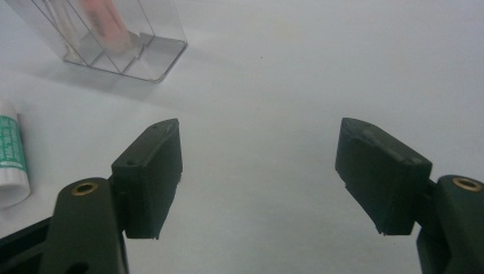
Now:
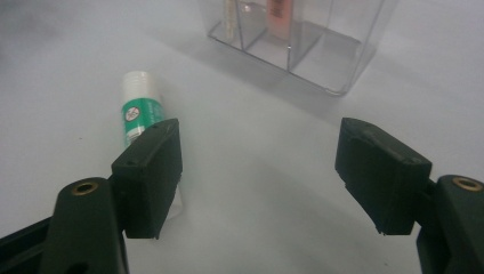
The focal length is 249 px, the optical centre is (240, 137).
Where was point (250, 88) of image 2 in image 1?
[94, 92]
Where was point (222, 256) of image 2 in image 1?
hidden
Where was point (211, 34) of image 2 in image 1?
[65, 59]
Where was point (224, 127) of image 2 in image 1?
[71, 125]
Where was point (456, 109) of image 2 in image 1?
[236, 73]
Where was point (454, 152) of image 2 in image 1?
[230, 101]
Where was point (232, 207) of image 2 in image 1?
[73, 178]
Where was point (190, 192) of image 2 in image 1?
[41, 177]
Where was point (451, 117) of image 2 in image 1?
[232, 79]
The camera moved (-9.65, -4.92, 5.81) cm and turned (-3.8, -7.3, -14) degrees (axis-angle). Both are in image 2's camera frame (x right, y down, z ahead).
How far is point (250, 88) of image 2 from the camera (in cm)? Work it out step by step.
In image 1: (94, 92)
Lens distortion: small
Corrected for the turn = (94, 92) rotated by (3.8, 7.3, 14) degrees = (148, 49)
Parallax in x = 148 - 250 = -102 px
Pixels from centre = 148 - 240 = -92 px
Depth = (focal length * move right - pixels from centre * move ahead) / parallax = (249 * (-9.65) - (-92) * 5.81) / (-102) = (-2402.85 - (-534.52)) / (-102) = -1868.33 / (-102) = 18.3 cm
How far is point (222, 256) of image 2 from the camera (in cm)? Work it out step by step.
In image 1: hidden, so can't triangulate
Depth by eye: about 12.6 cm
